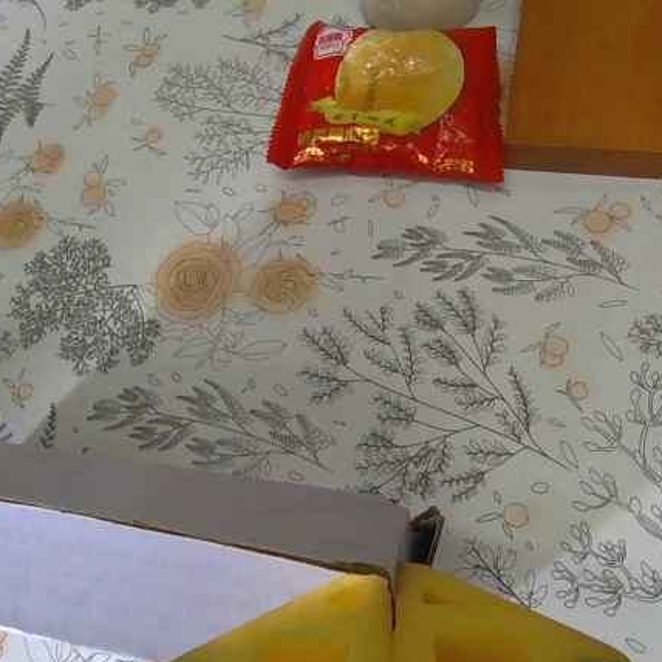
1. Where do I need to move, side to side and up and down, to be pointing at the wooden block at pixel (x=647, y=88) in centimetres?
11.3 cm right and 7.3 cm up to line up with the wooden block at pixel (x=647, y=88).
2. Where does the box at pixel (x=118, y=556) lie vertically with respect to the gripper's line of approach, according to the wrist camera in centimetres?
I'd say 0.6 cm up.
3. How far ahead along the tool axis is the red snack packet at pixel (x=361, y=112) from the TCP in centimetres?
22.9 cm forward.
4. The gripper should point straight at the red snack packet at pixel (x=361, y=112). How far must it move in each in-plane direction in centimetres?
I'd say 1.0 cm left and 6.2 cm up.
5. Which way is the box at pixel (x=118, y=556) from the gripper, left or right?
Going by the photo, left.
6. Moving forward 10 cm along where it's aimed, does the hand stay short of the wooden block at pixel (x=647, y=88)?
yep
